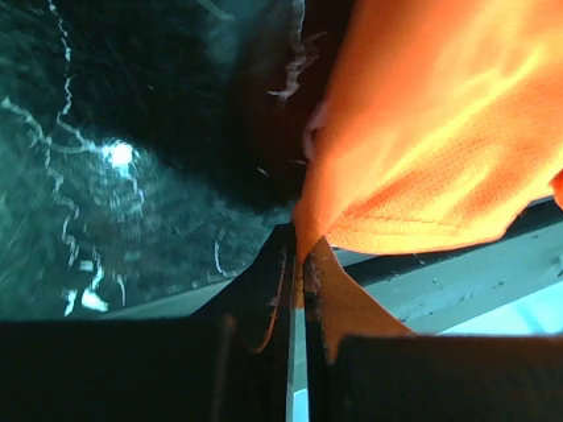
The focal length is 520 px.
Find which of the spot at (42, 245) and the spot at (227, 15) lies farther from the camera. the spot at (42, 245)
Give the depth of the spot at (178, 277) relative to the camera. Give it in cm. 16 centimeters
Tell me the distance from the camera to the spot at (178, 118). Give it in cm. 10 centimeters
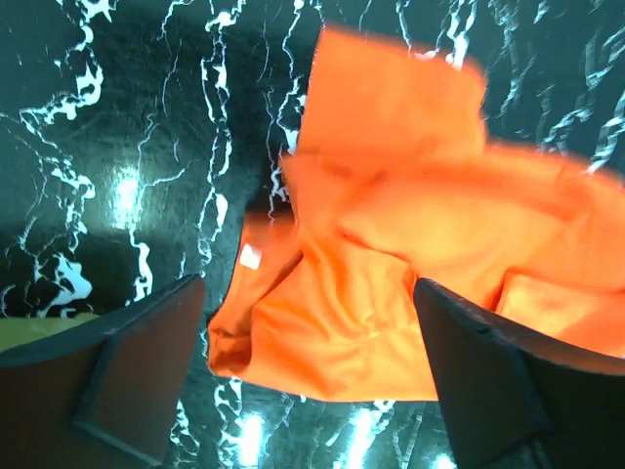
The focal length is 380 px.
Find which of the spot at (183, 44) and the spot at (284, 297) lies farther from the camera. the spot at (284, 297)
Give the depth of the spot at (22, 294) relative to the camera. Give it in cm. 29 centimeters
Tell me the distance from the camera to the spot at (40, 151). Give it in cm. 27 centimeters
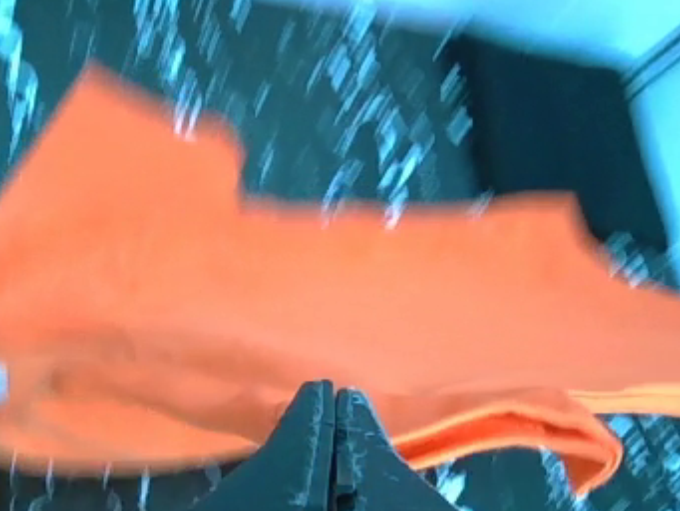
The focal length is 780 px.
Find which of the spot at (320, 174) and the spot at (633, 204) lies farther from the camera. the spot at (633, 204)
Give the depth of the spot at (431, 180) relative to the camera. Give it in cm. 79 centimeters
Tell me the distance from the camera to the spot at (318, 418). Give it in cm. 12 centimeters
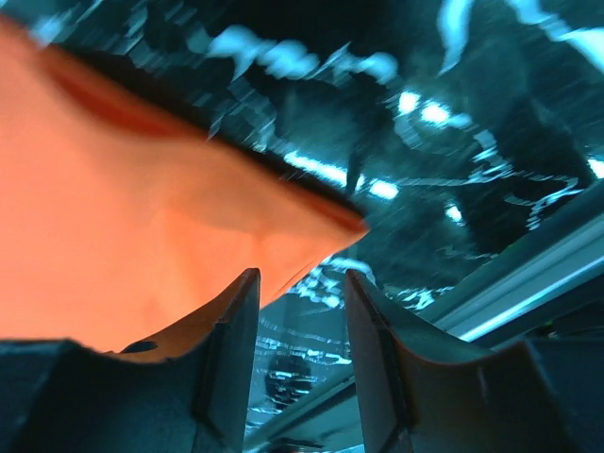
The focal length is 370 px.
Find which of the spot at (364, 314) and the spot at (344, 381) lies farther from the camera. the spot at (344, 381)
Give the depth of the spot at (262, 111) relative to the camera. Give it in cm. 12 centimeters
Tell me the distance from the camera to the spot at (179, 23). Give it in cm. 10 centimeters
